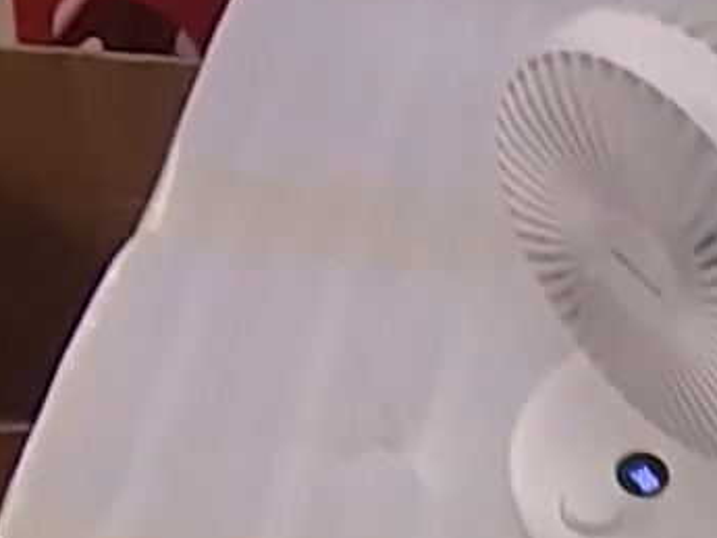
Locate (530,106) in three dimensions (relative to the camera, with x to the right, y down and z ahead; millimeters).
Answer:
(46, -43, 323)

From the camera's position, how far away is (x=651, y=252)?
0.996ft

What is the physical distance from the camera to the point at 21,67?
41.10 inches

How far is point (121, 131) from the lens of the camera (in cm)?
103.1

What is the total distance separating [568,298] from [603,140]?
0.253ft

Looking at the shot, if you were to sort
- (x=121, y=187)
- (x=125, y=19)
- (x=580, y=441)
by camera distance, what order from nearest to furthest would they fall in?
1. (x=580, y=441)
2. (x=121, y=187)
3. (x=125, y=19)

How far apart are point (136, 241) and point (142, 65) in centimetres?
49.2

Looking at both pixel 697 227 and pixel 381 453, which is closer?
pixel 697 227

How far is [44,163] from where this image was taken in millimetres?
1070

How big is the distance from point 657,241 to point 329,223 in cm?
26.1

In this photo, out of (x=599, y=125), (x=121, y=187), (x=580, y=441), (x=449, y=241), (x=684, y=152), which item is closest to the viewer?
(x=684, y=152)

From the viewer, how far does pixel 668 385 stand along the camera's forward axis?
32.6cm

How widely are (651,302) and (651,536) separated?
13.3 cm

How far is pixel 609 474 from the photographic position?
1.421 feet

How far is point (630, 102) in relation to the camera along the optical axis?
0.28m

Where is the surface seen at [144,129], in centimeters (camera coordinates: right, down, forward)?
(-17.6, -11.5, 102.1)

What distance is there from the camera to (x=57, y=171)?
3.508 feet

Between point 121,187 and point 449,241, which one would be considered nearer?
point 449,241

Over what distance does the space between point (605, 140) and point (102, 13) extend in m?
1.12

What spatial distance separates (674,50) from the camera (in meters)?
0.28

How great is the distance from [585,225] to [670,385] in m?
0.05

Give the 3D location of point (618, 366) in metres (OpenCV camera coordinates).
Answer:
(0.075, 0.028, 0.347)
